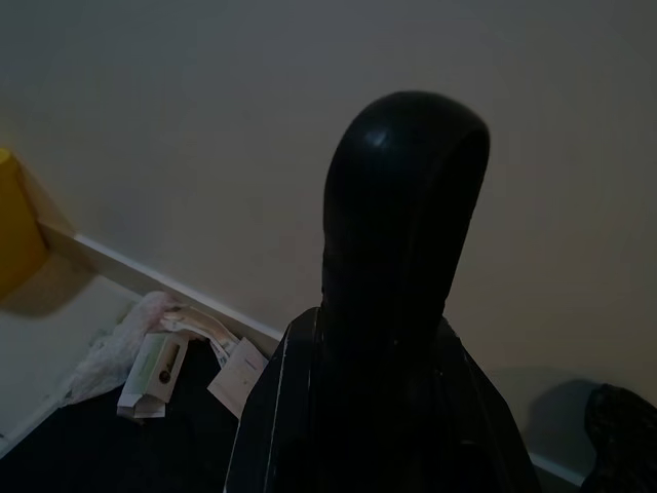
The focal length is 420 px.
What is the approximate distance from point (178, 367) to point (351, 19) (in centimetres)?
48.0

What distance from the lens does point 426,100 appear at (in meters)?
0.066

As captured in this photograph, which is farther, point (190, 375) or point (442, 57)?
point (190, 375)

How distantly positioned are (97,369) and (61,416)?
0.063 meters

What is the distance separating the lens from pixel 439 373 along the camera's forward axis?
72 mm

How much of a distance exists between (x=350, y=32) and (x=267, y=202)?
0.188 m

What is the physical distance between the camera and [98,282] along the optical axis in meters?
0.698

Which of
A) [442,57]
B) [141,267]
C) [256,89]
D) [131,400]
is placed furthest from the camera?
[141,267]

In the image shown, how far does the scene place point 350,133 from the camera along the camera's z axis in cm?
6.6

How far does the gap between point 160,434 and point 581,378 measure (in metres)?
0.467

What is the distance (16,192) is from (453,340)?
803 millimetres

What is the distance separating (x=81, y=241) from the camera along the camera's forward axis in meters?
0.696

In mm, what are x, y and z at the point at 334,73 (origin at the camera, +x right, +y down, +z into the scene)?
(8, -126, 308)

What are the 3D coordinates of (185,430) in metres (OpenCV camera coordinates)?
(-0.169, 0.231, 0.510)

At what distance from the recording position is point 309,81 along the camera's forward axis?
0.321 metres

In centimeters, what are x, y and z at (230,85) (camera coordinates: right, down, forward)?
(-8.0, -13.5, 35.7)

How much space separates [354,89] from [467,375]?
27.3cm

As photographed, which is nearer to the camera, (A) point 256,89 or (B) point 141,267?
(A) point 256,89

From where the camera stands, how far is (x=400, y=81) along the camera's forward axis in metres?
0.289

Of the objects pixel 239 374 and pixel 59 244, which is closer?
pixel 239 374

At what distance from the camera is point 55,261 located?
752 mm

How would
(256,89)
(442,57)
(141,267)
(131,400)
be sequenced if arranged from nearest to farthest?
(442,57), (256,89), (131,400), (141,267)

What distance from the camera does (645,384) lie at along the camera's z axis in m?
0.347
